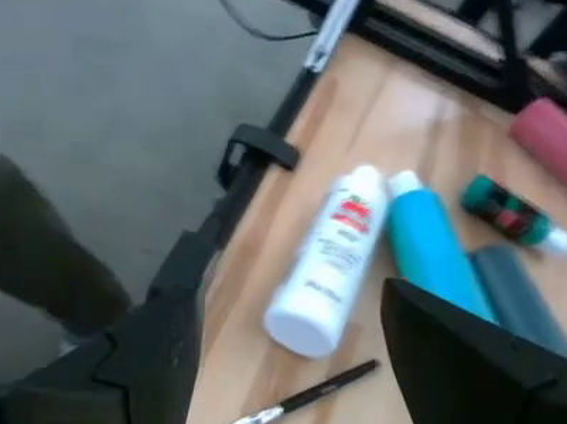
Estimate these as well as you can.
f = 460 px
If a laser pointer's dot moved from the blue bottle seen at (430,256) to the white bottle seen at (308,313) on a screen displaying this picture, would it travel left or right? Left.
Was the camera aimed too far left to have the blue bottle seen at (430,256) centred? Yes.
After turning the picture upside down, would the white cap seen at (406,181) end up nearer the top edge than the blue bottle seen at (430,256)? No.
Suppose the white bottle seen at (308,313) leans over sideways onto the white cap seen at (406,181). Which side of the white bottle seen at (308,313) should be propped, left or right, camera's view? Right.
